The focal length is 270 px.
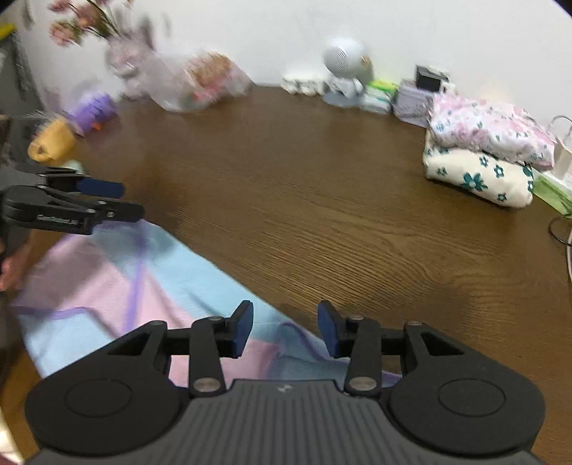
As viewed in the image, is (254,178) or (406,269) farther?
(254,178)

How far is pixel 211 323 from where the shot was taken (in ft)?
0.298

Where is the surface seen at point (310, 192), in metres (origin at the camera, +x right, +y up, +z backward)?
(0.026, 0.056, -0.294)

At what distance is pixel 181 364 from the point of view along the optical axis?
0.595 feet

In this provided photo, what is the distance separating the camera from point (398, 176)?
30.1cm

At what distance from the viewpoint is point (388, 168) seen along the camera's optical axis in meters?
0.313

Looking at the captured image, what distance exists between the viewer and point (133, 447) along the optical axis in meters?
0.032

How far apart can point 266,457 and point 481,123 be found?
314mm

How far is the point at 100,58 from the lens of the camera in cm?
76.4

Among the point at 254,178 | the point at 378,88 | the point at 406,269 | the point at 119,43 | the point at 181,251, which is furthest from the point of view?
the point at 119,43

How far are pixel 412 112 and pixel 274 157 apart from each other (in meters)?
0.251

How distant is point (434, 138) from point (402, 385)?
0.956 feet

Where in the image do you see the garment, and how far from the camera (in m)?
(118, 286), 0.232 m

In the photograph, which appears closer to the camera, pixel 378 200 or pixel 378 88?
pixel 378 200

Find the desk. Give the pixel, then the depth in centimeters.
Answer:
[322, 200], 28.3 centimeters

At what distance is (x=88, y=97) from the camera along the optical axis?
0.539m

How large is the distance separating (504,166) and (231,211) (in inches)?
12.49

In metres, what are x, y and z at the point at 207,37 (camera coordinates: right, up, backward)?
(-0.204, 0.529, -0.516)

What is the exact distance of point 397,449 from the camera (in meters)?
0.035
